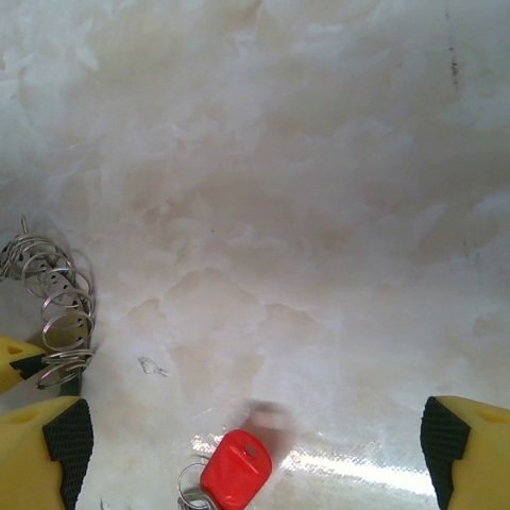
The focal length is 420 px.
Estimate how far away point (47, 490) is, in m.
0.08
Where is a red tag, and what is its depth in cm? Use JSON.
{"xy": [237, 472], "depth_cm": 15.9}
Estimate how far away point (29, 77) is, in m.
0.22
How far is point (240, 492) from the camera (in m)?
0.16
